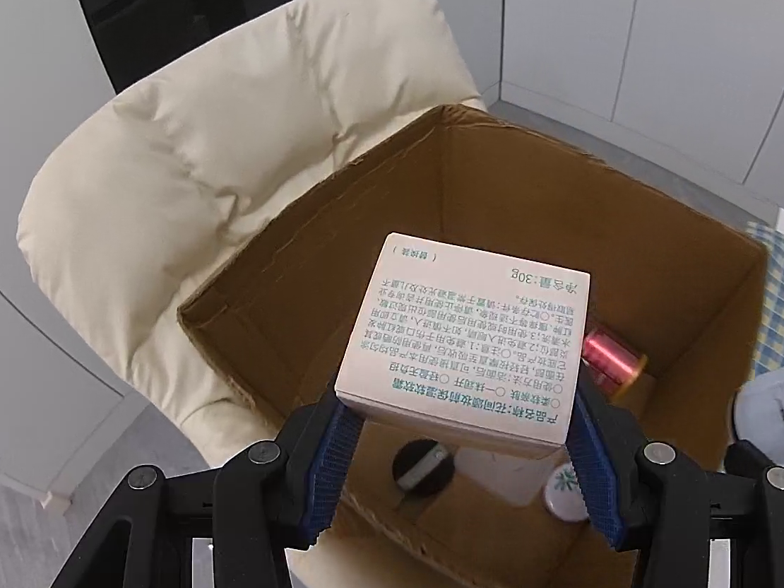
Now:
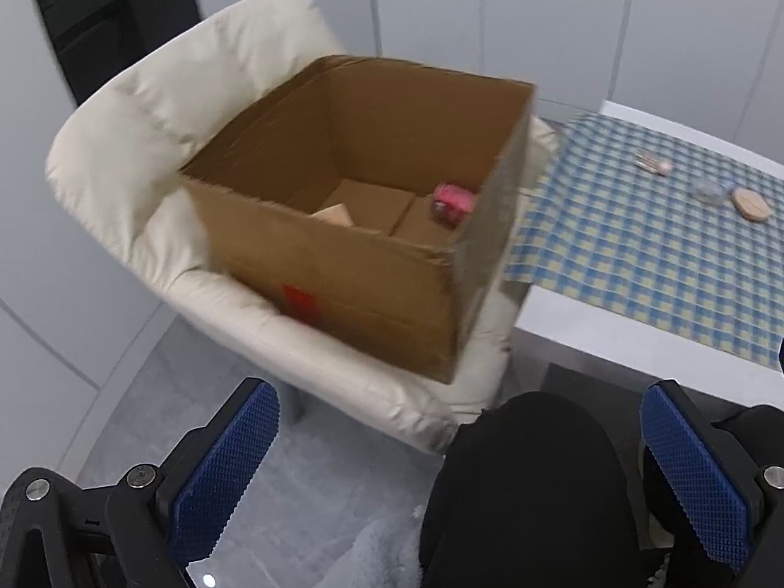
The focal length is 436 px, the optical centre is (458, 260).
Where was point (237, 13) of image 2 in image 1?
[323, 4]
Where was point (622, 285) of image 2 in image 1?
hidden
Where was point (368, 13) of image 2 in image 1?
[494, 15]
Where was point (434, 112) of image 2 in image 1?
[603, 233]
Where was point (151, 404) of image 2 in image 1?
hidden
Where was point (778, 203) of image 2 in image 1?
out of view
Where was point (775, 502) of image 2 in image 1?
on the gripper
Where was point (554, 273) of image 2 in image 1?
hidden
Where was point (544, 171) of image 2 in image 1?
hidden
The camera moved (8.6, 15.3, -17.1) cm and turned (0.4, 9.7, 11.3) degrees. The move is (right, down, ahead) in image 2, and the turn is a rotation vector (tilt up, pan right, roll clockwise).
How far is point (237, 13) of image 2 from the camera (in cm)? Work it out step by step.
Match in image 1: (323, 4)
Lens distortion: too large to triangulate
Estimated depth ≈ 52.9 cm
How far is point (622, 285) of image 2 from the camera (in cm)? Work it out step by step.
Match in image 1: hidden, so can't triangulate
Estimated depth ≈ 50.3 cm
